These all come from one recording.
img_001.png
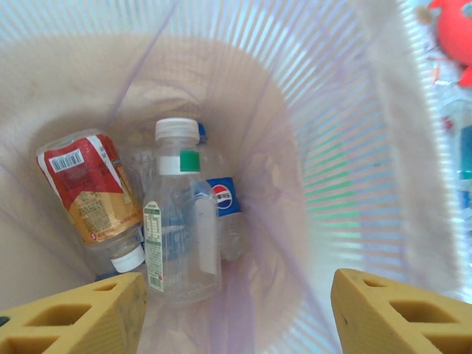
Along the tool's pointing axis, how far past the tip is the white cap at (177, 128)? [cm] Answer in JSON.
{"value_cm": 18.5}
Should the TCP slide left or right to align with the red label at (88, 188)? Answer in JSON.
{"value": "left"}
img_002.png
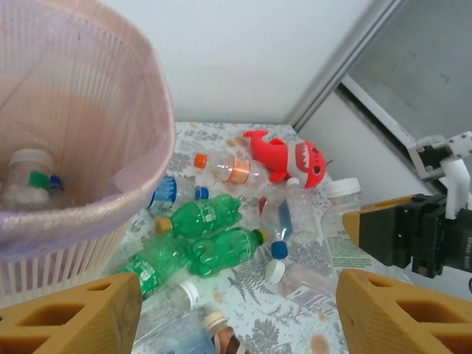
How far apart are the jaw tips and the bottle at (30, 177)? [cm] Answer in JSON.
{"value_cm": 31.5}
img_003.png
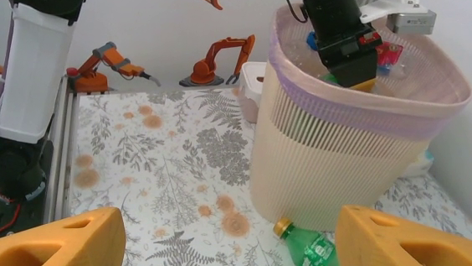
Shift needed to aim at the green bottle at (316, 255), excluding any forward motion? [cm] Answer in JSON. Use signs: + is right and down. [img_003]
{"right_cm": 12.3, "down_cm": 32.4}
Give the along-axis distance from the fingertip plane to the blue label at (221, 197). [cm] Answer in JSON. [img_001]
{"value_cm": 19.9}
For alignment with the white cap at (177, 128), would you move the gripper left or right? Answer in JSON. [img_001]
{"value": "left"}
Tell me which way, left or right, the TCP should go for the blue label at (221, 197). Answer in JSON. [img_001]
{"value": "left"}
